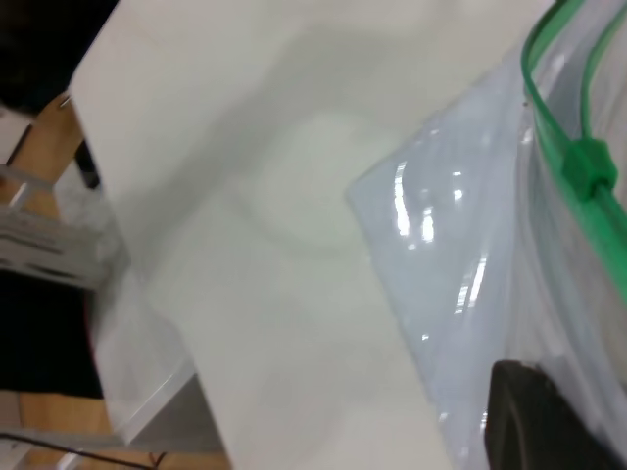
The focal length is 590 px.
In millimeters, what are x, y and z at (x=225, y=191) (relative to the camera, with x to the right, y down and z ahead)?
(-68, -40, 494)

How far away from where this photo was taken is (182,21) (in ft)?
2.013

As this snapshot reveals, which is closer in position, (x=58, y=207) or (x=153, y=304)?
(x=153, y=304)

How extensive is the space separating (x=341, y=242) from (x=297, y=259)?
40 mm

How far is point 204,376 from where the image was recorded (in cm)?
45.4

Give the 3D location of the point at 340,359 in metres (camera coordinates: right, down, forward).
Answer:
(0.020, 0.075, 0.373)

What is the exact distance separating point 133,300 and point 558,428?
109.9cm

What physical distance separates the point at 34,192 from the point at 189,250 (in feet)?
4.124

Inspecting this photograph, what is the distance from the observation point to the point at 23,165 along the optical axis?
2986mm

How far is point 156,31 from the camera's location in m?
0.646

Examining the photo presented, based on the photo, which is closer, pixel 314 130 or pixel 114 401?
pixel 314 130

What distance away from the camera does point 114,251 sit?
48.30 inches

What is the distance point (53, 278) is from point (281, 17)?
0.863m

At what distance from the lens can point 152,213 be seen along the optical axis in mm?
560

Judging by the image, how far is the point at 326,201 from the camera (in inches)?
16.29

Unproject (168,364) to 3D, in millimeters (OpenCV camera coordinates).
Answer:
(-236, 211, 1010)

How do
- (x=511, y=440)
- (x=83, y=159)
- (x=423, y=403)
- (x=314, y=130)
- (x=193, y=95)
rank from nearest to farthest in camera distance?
(x=511, y=440)
(x=423, y=403)
(x=314, y=130)
(x=193, y=95)
(x=83, y=159)

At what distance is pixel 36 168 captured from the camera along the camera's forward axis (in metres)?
2.849

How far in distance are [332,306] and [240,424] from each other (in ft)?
0.359

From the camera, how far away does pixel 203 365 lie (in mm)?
457

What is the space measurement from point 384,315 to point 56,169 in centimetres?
262.9

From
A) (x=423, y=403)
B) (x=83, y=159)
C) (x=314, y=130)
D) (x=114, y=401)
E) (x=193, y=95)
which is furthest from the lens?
(x=83, y=159)

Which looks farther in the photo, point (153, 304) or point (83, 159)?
point (83, 159)
